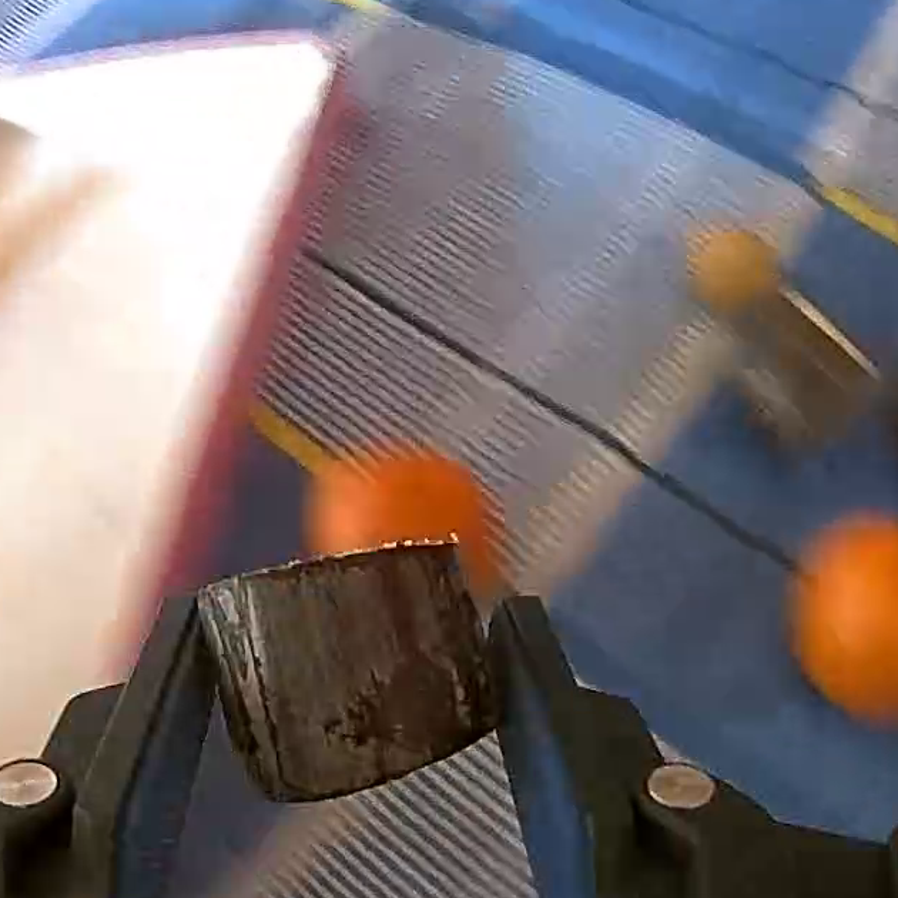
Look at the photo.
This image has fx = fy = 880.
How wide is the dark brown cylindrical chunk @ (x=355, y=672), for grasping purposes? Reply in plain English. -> The dark brown cylindrical chunk @ (x=355, y=672) is roughly 1.3 inches across.
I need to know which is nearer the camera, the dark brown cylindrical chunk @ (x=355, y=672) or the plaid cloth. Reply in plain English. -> From the camera's viewpoint, the closer of the dark brown cylindrical chunk @ (x=355, y=672) and the plaid cloth is the dark brown cylindrical chunk.
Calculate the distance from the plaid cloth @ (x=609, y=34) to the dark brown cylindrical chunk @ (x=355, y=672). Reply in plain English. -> The straight-line distance between the plaid cloth @ (x=609, y=34) and the dark brown cylindrical chunk @ (x=355, y=672) is 10.1 inches.
